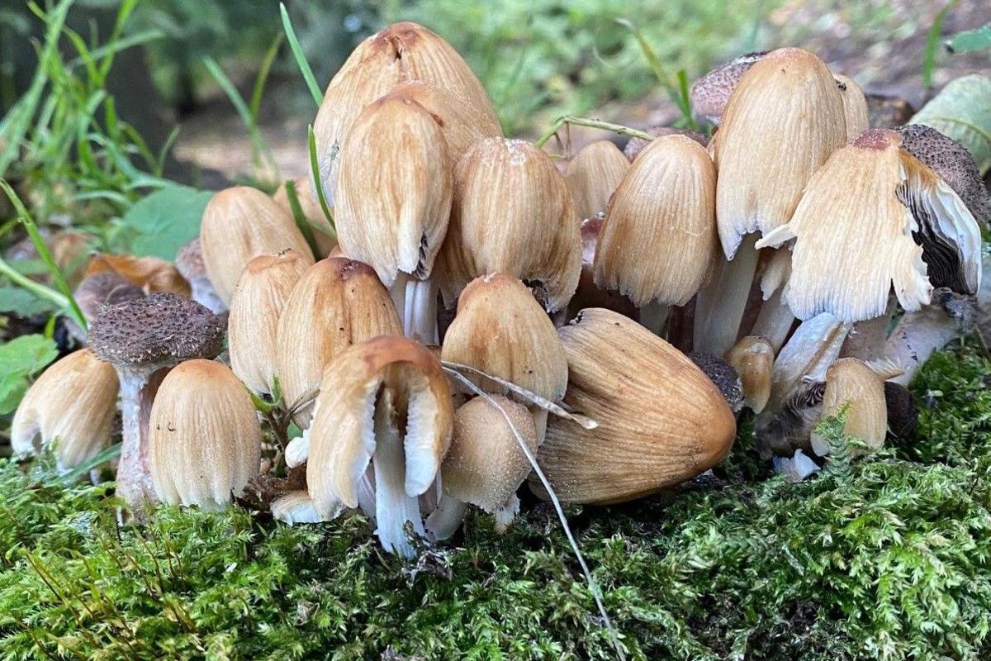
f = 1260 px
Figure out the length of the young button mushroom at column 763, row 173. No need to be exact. about 5 cm
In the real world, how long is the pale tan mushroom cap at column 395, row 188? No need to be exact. about 3 cm
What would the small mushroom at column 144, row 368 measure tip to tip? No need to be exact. about 4 cm
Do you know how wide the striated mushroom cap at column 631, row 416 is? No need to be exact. about 3 cm
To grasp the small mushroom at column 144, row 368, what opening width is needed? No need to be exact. about 2 cm
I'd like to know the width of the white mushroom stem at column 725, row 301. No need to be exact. about 1 cm
